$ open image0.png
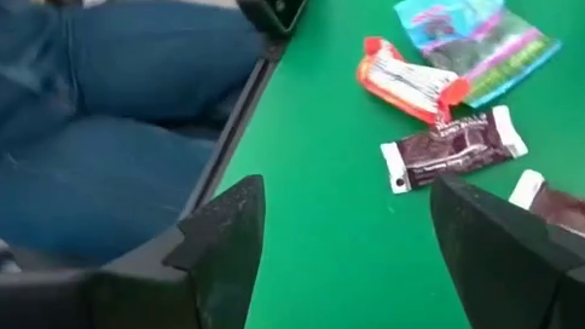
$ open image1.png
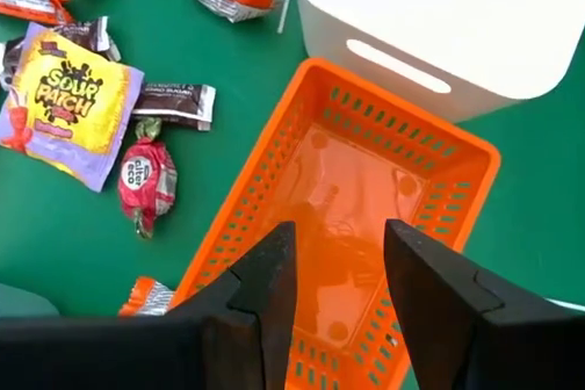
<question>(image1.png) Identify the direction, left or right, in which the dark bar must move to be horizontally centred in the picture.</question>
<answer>right</answer>
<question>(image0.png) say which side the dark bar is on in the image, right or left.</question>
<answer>right</answer>
